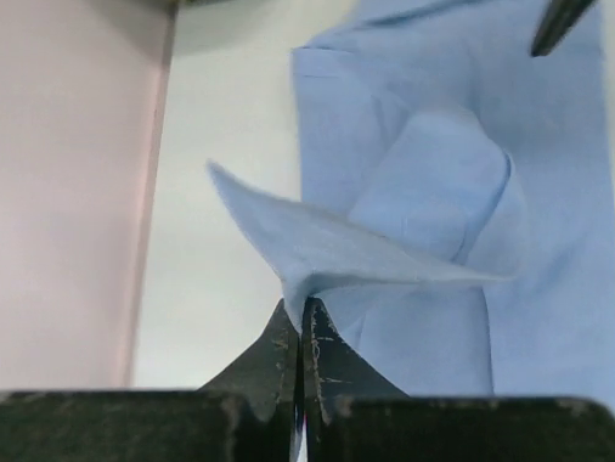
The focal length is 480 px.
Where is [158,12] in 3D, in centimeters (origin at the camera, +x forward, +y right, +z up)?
(63.2, -19.6, 28.7)

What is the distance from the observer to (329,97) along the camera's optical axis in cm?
47.4

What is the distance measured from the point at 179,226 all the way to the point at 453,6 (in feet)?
1.220

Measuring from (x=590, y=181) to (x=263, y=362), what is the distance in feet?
1.130

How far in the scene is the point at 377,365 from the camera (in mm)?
413

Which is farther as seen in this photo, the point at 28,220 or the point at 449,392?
the point at 28,220

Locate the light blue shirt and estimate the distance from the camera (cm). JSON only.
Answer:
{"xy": [449, 203], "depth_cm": 38.8}

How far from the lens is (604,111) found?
0.356 m

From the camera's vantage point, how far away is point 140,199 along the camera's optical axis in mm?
619

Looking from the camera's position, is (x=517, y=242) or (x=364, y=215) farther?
(x=364, y=215)

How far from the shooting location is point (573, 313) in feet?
1.127

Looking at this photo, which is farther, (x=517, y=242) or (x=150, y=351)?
(x=150, y=351)

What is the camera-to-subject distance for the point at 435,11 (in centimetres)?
43.1

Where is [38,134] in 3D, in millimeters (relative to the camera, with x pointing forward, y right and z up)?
(514, -292, 105)

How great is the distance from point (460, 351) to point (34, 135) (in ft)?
1.576

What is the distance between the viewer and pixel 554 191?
1.181 feet

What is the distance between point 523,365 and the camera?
353 mm

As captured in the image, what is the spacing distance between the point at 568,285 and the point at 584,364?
0.058 m
